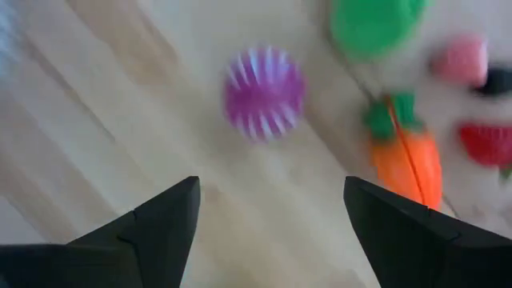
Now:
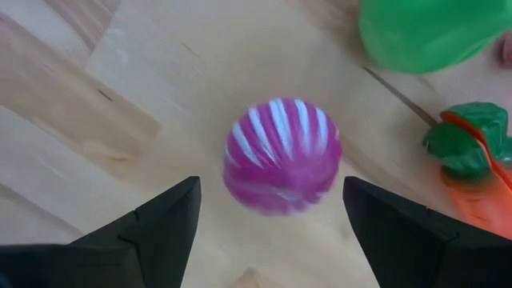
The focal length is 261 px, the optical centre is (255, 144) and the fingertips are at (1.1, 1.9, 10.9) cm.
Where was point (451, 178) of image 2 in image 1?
[374, 140]
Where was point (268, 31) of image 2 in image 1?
out of view
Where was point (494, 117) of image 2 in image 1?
[404, 98]
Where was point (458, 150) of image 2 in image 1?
[380, 120]
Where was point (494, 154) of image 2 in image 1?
[400, 124]
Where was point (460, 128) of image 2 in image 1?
[385, 105]
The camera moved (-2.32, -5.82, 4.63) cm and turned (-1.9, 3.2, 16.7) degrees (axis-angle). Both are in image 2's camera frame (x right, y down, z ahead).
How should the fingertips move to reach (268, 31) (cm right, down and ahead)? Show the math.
Same point in image 1: out of view, so can't triangulate
Depth by eye ≈ 14.0 cm
Right of the camera = (x - centre x) × depth / focal length = (268 - 255) × 14.0 / 261 = 0.7 cm
Down from the camera = (y - centre y) × depth / focal length = (31 - 144) × 14.0 / 261 = -6.1 cm
From the fingertips = (right, down, depth) - fingertips = (0.7, -6.1, 14.0) - (1.1, 1.9, 10.9) = (-0.4, -8.0, 3.1) cm
Would the fingertips close on that exact spot? no
